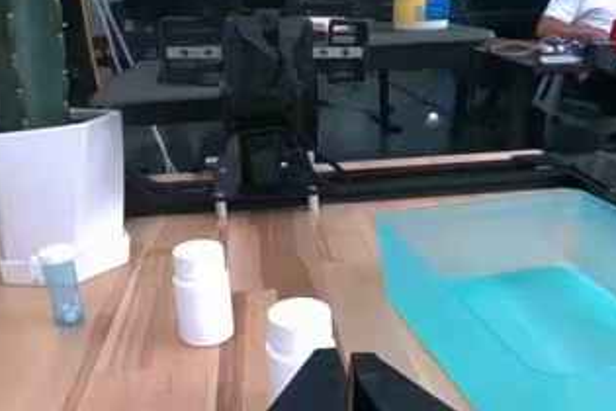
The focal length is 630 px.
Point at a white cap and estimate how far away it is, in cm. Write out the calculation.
Pixel: (200, 253)
Edges: (175, 261), (223, 255)
Size in the image = √((223 - 175)² + (261 - 255)²) = 48 px
Physical size ≈ 3.5 cm
Distance = focal length × physical size / size in the image = 630 × 3.5 / 48 = 45.9 cm
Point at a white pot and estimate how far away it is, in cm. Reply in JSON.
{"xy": [44, 173], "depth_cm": 54.7}
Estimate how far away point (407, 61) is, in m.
1.219
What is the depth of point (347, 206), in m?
0.757
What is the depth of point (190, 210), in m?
0.768
